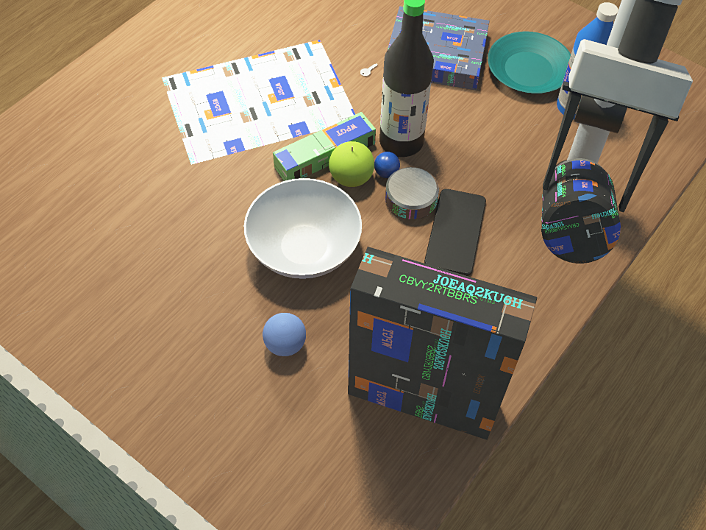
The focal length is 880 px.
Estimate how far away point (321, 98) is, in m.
1.544
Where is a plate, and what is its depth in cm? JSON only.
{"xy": [529, 62], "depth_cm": 159.4}
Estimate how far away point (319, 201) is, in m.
1.390
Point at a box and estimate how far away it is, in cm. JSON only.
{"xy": [321, 147], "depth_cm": 143.2}
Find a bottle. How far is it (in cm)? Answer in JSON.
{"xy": [406, 85], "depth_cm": 133.3}
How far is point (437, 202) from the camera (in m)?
1.416
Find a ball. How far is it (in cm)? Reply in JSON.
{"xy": [386, 164], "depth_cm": 141.7}
